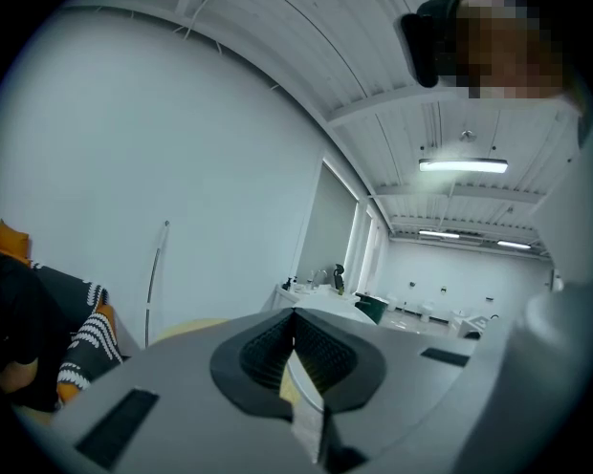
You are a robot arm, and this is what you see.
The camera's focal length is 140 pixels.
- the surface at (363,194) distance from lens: 2.54 m
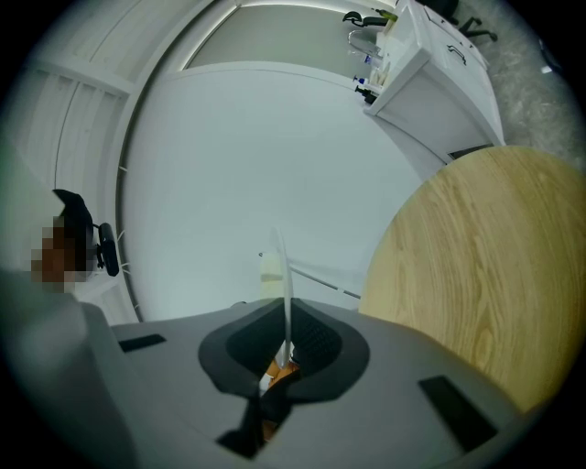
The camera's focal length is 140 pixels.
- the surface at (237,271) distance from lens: 0.82 m
